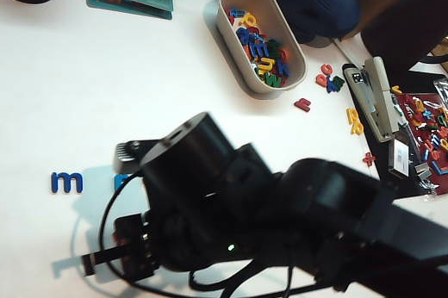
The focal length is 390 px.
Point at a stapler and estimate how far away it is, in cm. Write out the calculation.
Position in the image: (370, 85)
Edges: (363, 69), (392, 138)
Span in the image = sqrt((392 - 363)**2 + (138 - 69)**2) = 75 px
True span ~ 14.6 cm
Depth = focal length * true span / span in the image = 390 * 14.6 / 75 = 75.9 cm
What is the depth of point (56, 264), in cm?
42.6
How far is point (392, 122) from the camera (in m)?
0.729
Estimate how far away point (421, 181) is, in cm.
76.7
